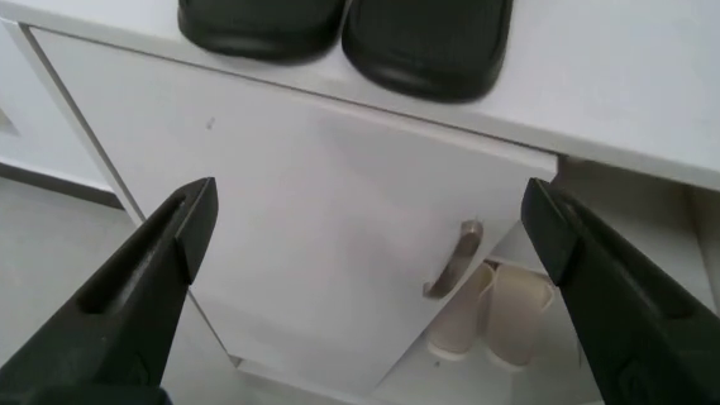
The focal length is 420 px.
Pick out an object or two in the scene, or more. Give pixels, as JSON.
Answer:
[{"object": "pale slippers", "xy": [487, 317]}]

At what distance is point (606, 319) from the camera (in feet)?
0.295

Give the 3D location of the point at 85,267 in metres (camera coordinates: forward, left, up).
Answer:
(0.788, 0.543, -0.129)

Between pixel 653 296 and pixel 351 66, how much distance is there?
155 mm

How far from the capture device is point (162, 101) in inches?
9.19

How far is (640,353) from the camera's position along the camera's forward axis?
0.259 ft

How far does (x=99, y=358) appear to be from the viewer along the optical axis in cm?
6.4

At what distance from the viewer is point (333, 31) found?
0.663 ft

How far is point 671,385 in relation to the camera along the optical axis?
0.071m

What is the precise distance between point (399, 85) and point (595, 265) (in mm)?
123

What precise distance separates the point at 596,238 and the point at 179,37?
0.195m

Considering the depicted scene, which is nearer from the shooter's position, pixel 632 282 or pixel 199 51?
pixel 632 282

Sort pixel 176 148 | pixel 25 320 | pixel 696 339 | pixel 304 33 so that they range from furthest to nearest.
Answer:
pixel 25 320 > pixel 176 148 > pixel 304 33 > pixel 696 339

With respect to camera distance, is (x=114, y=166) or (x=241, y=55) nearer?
(x=241, y=55)

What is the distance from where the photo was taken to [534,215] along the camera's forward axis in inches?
4.97

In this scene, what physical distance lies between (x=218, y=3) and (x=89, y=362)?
0.178 metres

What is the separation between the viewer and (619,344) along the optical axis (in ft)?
0.280

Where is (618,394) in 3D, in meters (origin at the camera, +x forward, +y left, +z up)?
(0.085, -0.053, -0.040)
